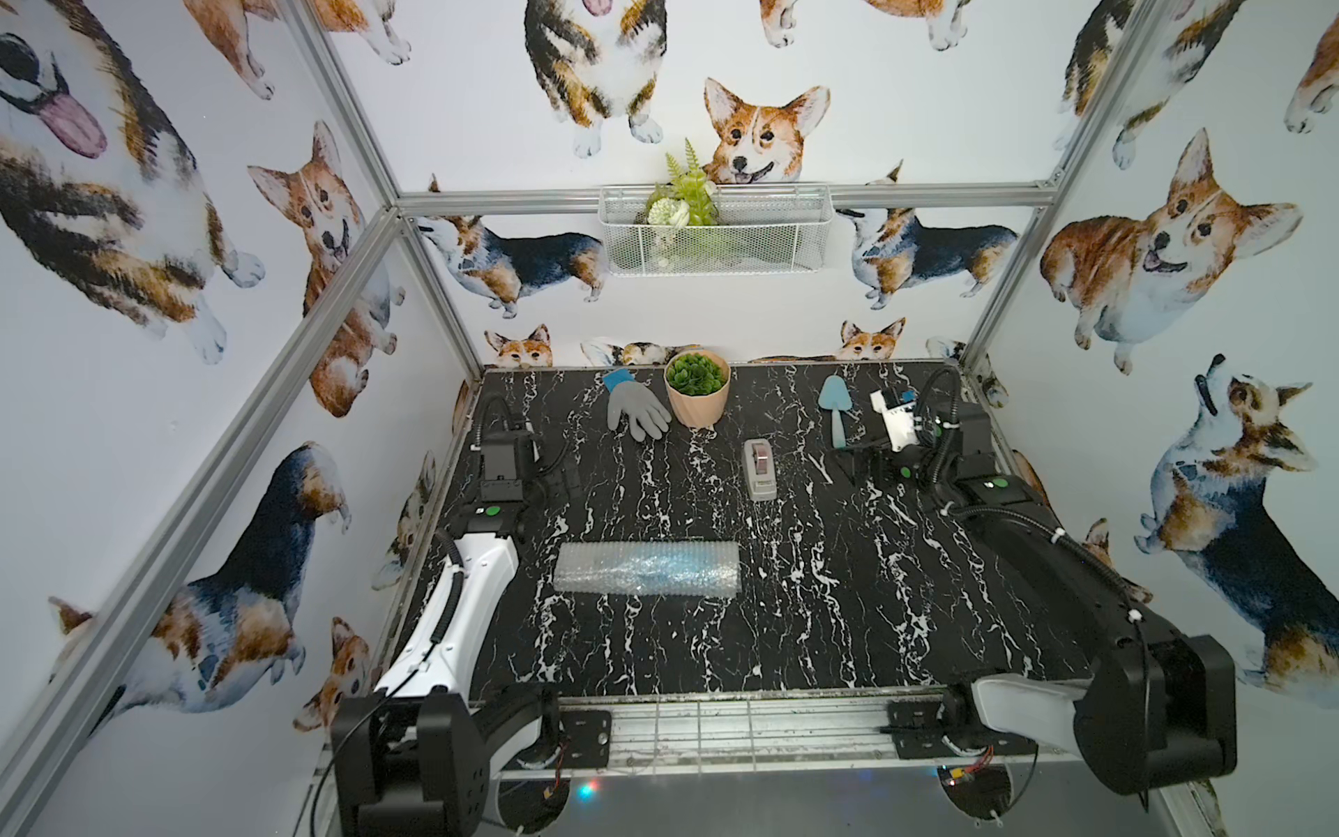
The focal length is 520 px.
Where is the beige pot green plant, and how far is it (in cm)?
(697, 385), 104.9 cm
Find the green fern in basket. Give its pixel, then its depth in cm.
(686, 198), 83.6 cm
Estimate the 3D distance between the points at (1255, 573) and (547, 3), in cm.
119.7
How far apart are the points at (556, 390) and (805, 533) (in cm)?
64.2
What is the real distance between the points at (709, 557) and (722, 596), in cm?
7.4
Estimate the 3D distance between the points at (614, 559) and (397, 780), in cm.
46.1
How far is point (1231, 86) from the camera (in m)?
0.726
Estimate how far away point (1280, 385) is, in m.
0.615
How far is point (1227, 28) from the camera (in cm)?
66.9
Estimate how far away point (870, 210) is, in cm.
100.5
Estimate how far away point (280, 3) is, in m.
0.703
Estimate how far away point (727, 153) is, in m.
0.914
